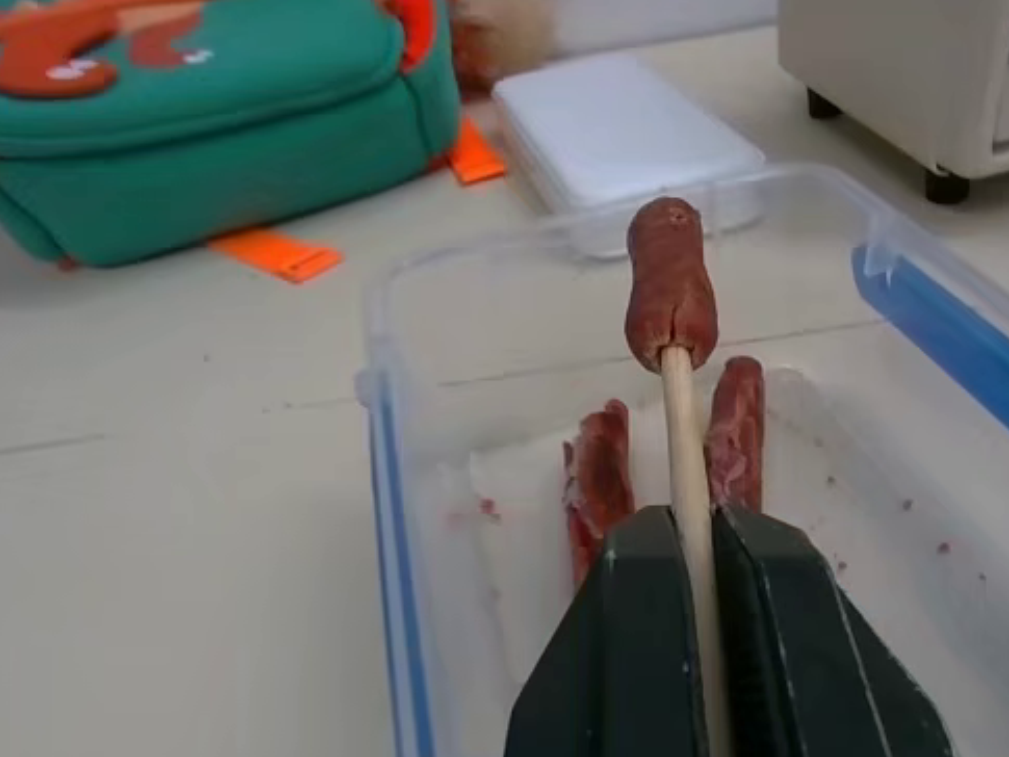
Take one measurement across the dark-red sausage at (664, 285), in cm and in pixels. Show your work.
Actual size ≈ 1.3 cm
Endpoints: (631, 285), (712, 285)
Size in pixels = 712 - 631 = 81 px
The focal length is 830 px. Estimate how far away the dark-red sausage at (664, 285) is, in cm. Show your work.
Depth = focal length · actual size / size in pixels = 830 · 1.3 / 81 = 13.3 cm
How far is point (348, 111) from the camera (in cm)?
39.7
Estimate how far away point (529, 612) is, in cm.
20.3
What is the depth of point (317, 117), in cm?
39.3
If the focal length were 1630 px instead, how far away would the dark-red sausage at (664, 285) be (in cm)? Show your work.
Depth = focal length · actual size / size in pixels = 1630 · 1.3 / 81 = 26.2 cm
